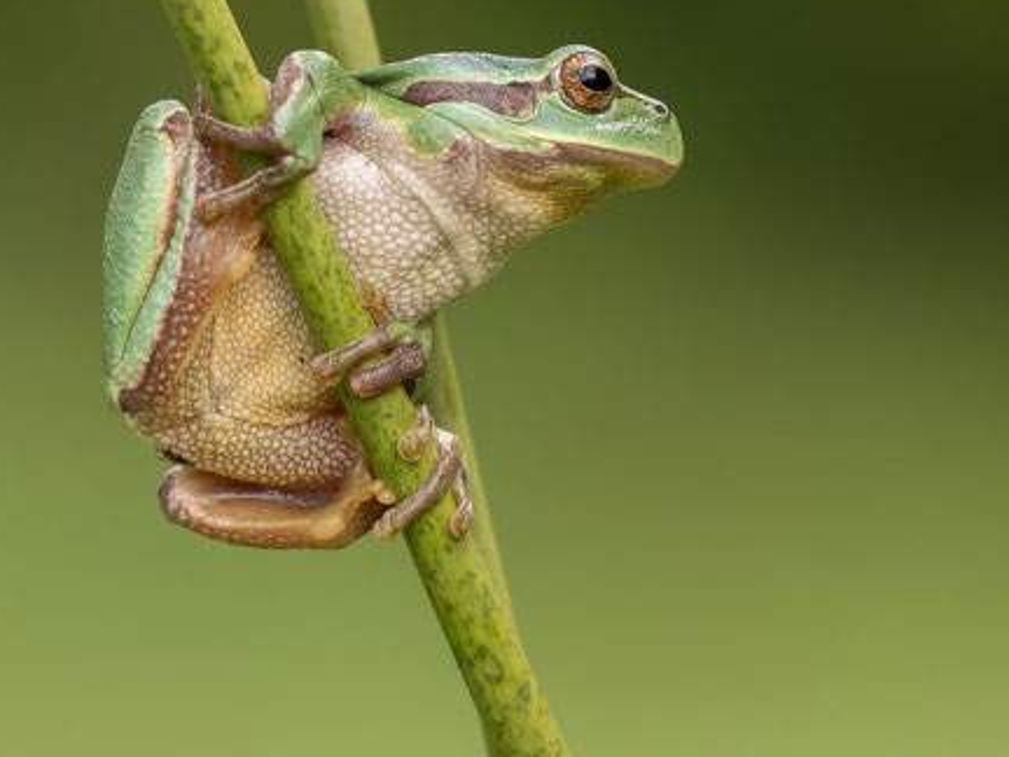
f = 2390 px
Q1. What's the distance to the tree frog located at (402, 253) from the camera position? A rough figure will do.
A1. 160 millimetres

